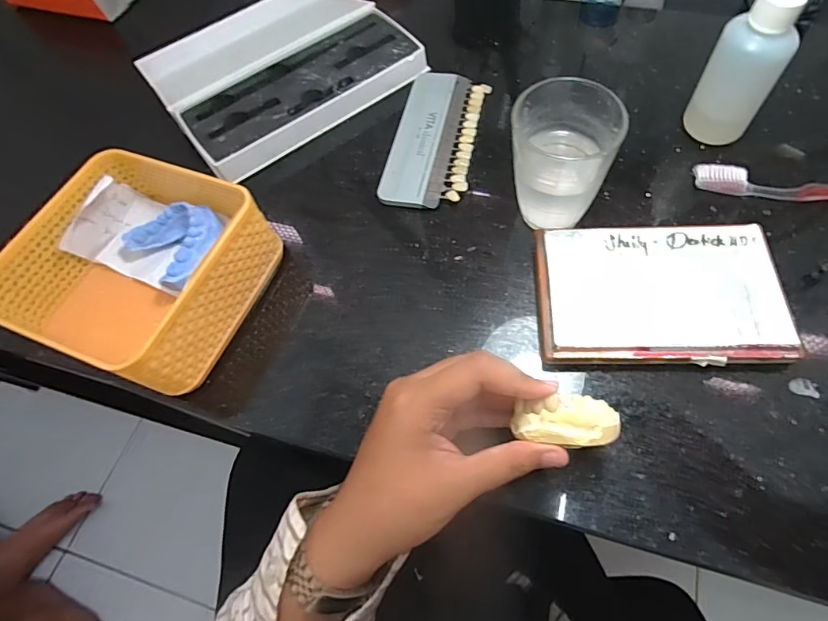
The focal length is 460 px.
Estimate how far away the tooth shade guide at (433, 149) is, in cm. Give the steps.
Edge pixels: (458, 75), (413, 208)
Real size ≈ 12.0 cm
Size in the image = √((458 − 413)² + (208 − 75)²) = 140 px
Distance from the camera = focal length × real size / size in the image = 460 × 12.0 / 140 = 39.4 cm
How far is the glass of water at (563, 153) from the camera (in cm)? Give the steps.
Edge pixels: (566, 76), (566, 229)
Real size ≈ 10.5 cm
Size in the image = 229 − 76 = 153 px
Distance from the camera = focal length × real size / size in the image = 460 × 10.5 / 153 = 31.6 cm
